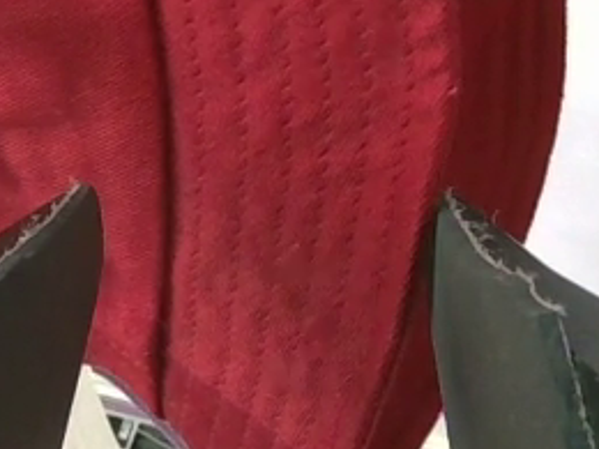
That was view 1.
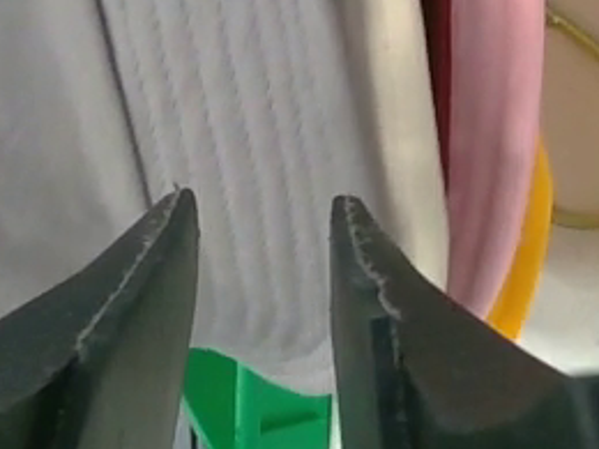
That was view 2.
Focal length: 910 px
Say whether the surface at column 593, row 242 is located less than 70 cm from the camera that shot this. yes
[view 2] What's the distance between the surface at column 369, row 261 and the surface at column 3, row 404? Somewhere around 5.4 cm.
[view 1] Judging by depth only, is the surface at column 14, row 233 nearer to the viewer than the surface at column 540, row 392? no
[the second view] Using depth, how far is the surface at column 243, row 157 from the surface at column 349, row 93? Roughly 2.6 cm in a straight line.
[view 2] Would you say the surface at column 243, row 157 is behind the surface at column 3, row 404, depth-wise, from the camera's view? yes
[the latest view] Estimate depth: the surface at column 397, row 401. Looks like 6.9 cm.
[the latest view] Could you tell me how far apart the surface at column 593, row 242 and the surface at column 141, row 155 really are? Looks like 18.9 cm.
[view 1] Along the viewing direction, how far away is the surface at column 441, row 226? Looks like 13.8 cm.
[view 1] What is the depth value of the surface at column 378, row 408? I'd estimate 16.3 cm.
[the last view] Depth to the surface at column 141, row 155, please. Depth: 18.9 cm.
